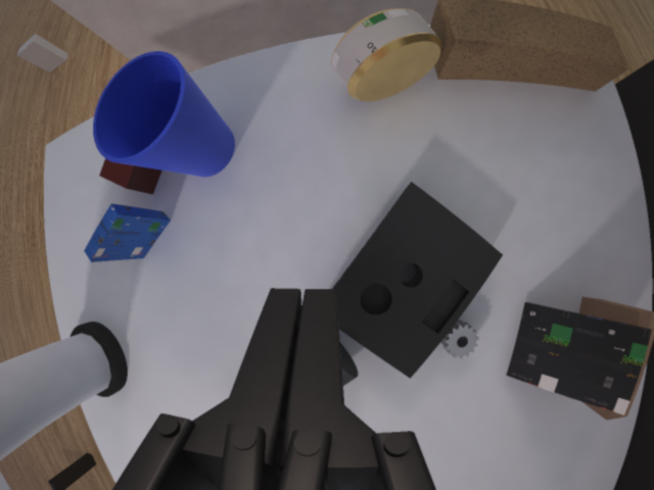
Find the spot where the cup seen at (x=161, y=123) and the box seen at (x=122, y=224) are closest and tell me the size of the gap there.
About 3.9 cm.
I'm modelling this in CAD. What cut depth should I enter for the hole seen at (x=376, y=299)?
About 1.3 cm.
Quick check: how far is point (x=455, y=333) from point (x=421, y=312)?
About 4.1 cm.
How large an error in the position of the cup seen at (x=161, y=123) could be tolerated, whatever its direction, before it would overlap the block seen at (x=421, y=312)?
About 13.7 cm.
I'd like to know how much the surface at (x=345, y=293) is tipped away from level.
About 0°.
